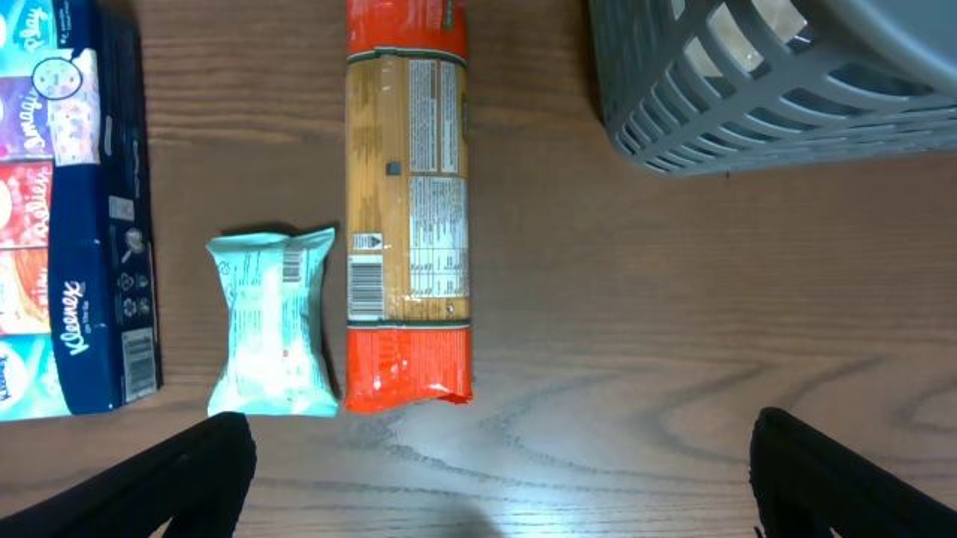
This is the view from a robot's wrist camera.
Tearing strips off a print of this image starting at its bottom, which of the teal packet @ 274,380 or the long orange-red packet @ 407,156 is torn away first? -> the teal packet
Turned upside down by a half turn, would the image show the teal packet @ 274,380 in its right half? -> yes
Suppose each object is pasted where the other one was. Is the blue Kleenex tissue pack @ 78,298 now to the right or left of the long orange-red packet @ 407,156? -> right
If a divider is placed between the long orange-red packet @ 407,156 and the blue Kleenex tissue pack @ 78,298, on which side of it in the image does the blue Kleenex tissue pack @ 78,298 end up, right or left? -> left
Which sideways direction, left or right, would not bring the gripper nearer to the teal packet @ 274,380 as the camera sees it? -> right
